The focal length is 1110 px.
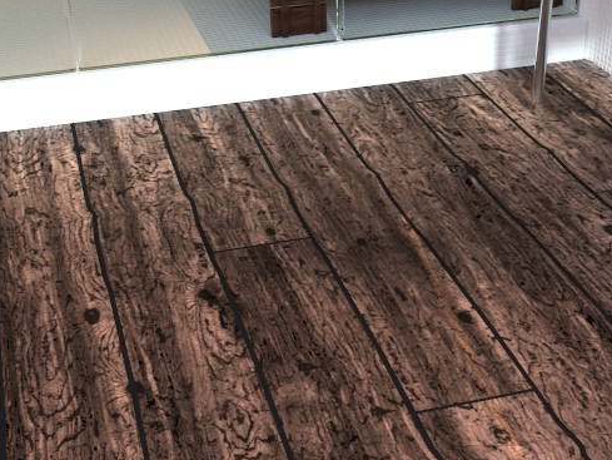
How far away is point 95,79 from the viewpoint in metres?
2.77

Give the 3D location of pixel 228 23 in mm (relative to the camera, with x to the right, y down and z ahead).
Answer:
(-197, -525, 2805)

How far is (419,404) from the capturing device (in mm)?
1810

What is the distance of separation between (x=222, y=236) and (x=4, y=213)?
49cm

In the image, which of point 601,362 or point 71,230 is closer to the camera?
point 601,362

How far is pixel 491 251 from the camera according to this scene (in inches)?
87.1

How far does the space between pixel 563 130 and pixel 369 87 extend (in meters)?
0.55

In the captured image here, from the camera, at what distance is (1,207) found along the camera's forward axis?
2428mm

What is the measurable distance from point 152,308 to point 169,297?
5 cm

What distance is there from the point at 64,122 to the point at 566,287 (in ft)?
4.49

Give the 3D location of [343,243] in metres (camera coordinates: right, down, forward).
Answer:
(0.08, 0.03, 2.25)

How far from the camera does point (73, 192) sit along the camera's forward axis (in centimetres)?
248

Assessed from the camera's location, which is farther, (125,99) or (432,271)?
(125,99)

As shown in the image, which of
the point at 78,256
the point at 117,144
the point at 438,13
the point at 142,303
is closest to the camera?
the point at 142,303

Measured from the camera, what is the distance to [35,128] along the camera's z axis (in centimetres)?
279

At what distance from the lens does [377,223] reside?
232 centimetres

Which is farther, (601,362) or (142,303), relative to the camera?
(142,303)

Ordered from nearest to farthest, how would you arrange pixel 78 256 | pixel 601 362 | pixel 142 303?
1. pixel 601 362
2. pixel 142 303
3. pixel 78 256

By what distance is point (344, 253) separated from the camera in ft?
7.28

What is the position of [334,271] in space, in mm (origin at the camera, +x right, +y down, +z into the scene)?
(56, 80, 2164)

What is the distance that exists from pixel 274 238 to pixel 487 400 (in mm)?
643

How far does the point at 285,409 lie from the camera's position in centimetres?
181

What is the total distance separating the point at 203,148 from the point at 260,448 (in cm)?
109
